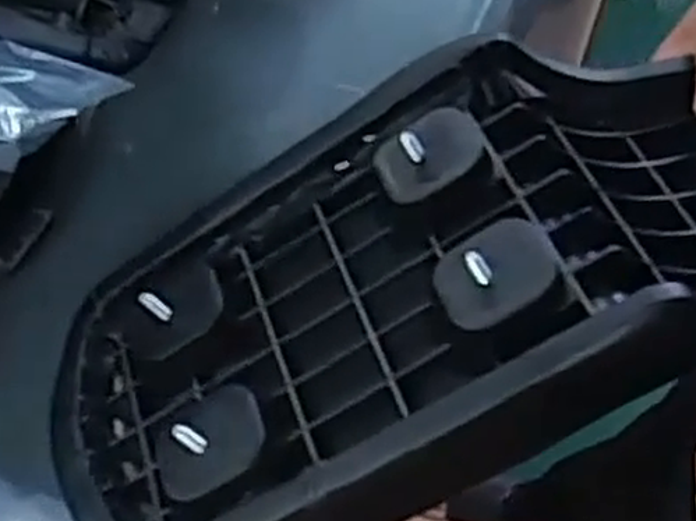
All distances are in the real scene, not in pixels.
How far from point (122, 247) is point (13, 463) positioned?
149 millimetres

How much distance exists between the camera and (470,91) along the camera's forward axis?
506mm

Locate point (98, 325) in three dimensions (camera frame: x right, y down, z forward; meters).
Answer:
(-0.122, 0.033, 0.518)

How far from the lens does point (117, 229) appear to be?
65.3 cm

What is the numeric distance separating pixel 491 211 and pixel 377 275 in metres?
0.06

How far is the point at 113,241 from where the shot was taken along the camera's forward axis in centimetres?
65.0

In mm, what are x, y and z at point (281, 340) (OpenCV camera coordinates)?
(-30, 37, 471)

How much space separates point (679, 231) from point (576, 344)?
0.11m

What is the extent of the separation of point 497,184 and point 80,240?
0.952 feet

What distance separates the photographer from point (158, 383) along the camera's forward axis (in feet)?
1.64

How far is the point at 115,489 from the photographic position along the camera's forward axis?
0.46 metres

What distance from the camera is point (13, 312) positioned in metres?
0.61

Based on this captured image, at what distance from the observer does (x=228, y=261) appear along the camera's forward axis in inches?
20.40

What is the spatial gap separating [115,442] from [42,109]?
6.10 inches

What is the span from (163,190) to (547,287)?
0.33 m

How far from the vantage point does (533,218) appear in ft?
1.48

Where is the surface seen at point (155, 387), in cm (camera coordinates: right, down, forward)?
(-9.2, 6.2, 49.9)

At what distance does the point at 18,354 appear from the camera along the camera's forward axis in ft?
1.99
